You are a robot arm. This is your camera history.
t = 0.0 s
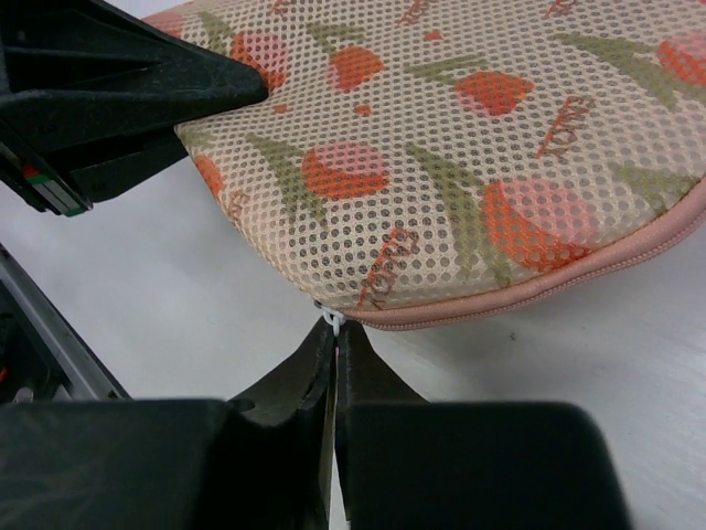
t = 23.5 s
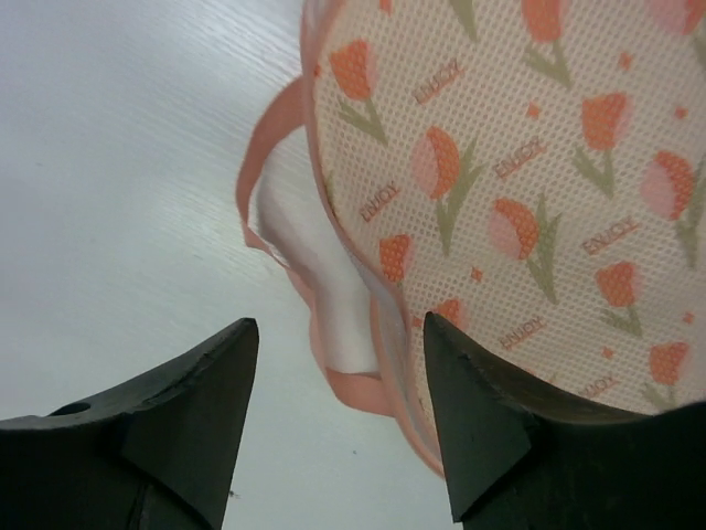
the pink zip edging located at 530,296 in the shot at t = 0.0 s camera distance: 0.116 m
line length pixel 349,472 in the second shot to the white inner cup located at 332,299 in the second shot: 0.119 m
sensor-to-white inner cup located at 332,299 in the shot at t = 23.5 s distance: 0.245 m
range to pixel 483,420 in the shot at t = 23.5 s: 0.084 m
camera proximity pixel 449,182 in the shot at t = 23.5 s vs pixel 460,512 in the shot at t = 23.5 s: pixel 460,512 in the shot at t = 23.5 s
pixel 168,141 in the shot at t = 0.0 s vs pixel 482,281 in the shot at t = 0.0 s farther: pixel 168,141 in the shot at t = 0.0 s
